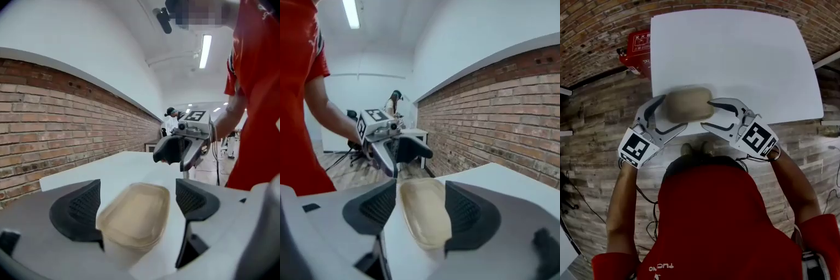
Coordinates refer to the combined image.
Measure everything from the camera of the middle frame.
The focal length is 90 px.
the point at (x=357, y=56) z distance from camera:
173 centimetres
camera distance difference the point at (x=338, y=87) vs the point at (x=438, y=101):
43 centimetres
camera depth of the point at (x=472, y=112):
79 centimetres
